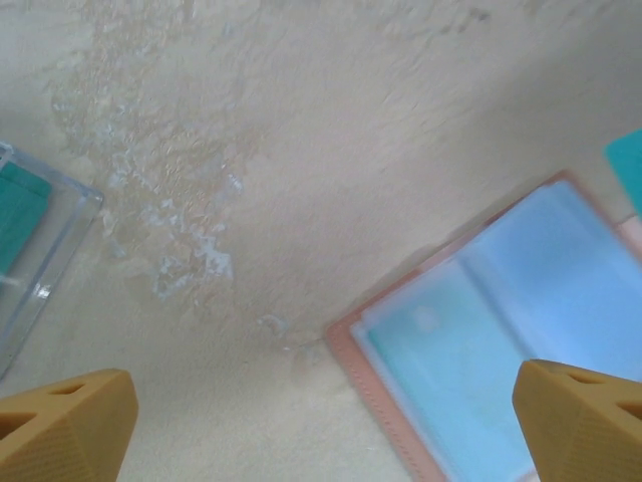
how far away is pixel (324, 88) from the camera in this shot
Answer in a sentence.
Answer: The depth of pixel (324, 88) is 22.7 cm.
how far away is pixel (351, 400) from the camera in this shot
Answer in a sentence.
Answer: The depth of pixel (351, 400) is 18.6 cm.
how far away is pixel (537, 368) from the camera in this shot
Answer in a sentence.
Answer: The depth of pixel (537, 368) is 8.5 cm.
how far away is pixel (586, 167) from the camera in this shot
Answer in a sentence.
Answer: The depth of pixel (586, 167) is 21.6 cm.
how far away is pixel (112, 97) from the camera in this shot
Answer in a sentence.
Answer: The depth of pixel (112, 97) is 22.4 cm.
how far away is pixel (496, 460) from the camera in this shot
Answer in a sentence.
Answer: The depth of pixel (496, 460) is 17.4 cm.
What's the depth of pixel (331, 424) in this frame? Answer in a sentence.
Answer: Pixel (331, 424) lies at roughly 18.3 cm from the camera.
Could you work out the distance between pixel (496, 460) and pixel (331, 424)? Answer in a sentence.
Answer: Measured in 3D, the distance from pixel (496, 460) to pixel (331, 424) is 7.5 cm.
